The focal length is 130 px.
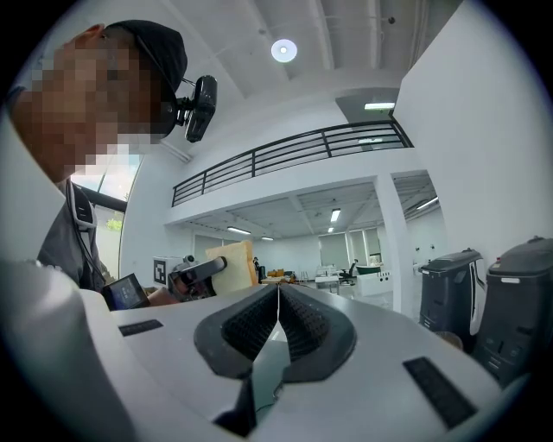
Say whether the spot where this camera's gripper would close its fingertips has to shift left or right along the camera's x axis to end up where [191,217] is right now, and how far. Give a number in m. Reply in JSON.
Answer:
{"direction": "left", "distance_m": 2.100}

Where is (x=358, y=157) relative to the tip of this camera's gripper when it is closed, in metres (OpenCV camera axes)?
(1.291, -1.048, 1.652)

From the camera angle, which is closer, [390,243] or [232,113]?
[390,243]

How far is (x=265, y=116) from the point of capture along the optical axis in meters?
3.010

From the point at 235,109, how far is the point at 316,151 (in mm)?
3065

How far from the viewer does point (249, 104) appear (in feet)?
10.057

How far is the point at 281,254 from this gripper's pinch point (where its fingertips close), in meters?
7.578

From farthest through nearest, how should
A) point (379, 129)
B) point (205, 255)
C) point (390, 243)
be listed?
point (205, 255), point (379, 129), point (390, 243)

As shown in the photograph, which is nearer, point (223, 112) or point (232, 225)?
point (223, 112)

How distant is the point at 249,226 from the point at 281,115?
12.150ft

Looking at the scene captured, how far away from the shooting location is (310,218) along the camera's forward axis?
15.129ft

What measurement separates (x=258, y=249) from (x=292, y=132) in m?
6.629

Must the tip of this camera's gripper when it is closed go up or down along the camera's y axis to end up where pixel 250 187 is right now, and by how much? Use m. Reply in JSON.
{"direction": "up", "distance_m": 0.649}

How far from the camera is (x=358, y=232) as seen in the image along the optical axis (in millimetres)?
6668

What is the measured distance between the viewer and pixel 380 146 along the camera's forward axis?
6.146 ft

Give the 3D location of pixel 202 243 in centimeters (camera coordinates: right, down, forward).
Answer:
(-292.4, 93.3, 467.3)

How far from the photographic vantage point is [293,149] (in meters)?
2.420

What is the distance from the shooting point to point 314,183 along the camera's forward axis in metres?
1.930

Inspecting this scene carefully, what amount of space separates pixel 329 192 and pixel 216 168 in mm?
2842

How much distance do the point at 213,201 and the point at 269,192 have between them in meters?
1.278

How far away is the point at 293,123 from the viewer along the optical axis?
269.1 centimetres

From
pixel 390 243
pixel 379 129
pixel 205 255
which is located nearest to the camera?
pixel 390 243

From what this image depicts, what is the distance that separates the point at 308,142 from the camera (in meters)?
2.333

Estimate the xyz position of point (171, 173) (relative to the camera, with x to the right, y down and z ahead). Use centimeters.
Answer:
(-356.0, -159.1, 355.1)

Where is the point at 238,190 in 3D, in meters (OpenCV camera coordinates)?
(-0.730, -0.571, 2.402)

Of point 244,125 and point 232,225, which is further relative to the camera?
point 232,225

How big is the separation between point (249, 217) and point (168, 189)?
2.863m
